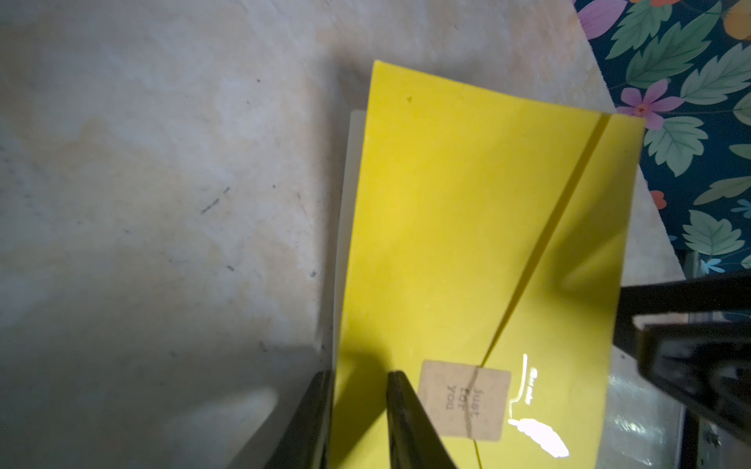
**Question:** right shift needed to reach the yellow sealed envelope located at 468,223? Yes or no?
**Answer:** Yes

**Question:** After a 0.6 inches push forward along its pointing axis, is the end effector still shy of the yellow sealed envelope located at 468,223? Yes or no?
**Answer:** Yes

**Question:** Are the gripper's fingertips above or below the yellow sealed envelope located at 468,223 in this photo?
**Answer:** Below

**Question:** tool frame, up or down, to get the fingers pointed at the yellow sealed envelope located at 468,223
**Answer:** Up

